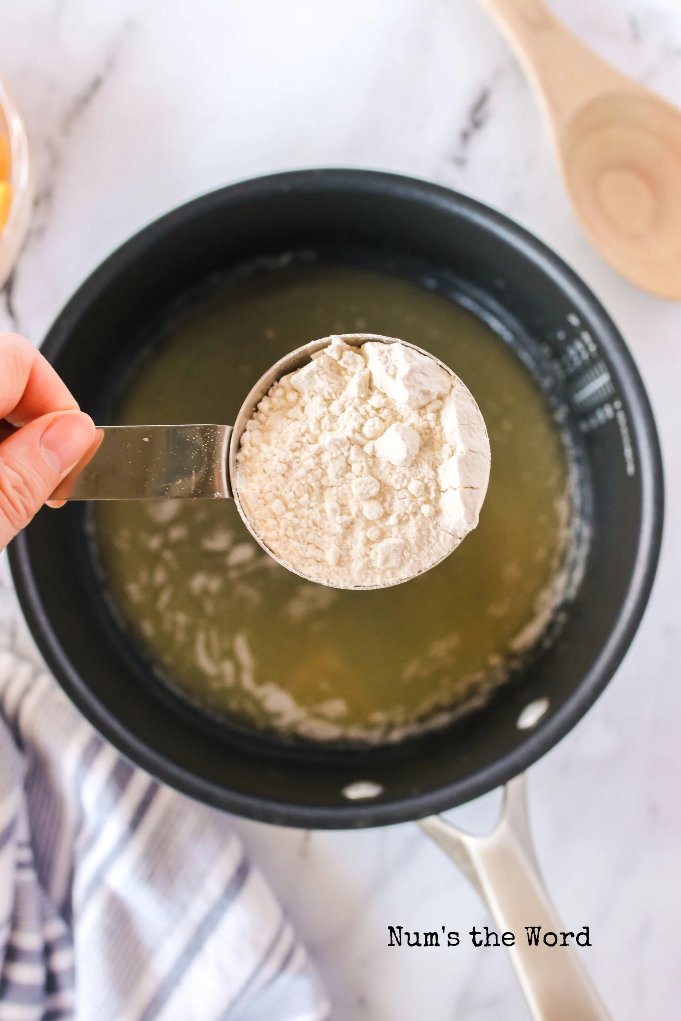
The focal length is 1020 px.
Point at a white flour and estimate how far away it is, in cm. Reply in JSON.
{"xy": [364, 466], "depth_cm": 27.3}
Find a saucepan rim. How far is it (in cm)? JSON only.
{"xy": [637, 572], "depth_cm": 31.9}
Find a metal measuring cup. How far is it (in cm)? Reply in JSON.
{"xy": [191, 452], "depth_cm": 28.8}
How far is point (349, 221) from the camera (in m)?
0.351
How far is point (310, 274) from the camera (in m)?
0.374
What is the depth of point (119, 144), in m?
0.361
